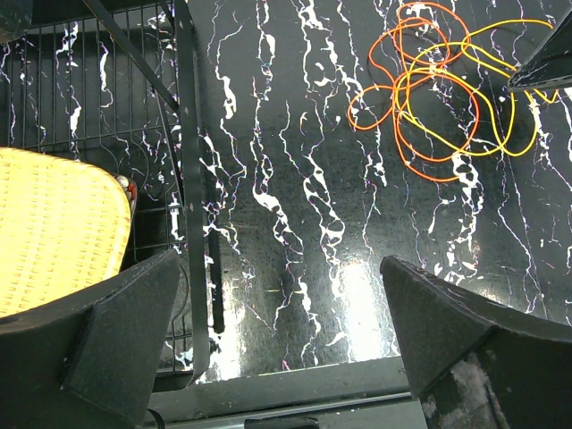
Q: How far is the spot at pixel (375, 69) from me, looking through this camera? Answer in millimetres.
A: approximately 399 mm
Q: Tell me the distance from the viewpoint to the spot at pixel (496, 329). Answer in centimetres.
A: approximately 7.5 cm
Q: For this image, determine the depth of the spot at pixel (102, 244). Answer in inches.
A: approximately 12.3 in
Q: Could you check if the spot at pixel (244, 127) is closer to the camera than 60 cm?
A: yes
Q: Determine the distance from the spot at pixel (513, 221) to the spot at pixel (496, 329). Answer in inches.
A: approximately 13.9 in
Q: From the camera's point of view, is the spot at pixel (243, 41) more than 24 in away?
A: no
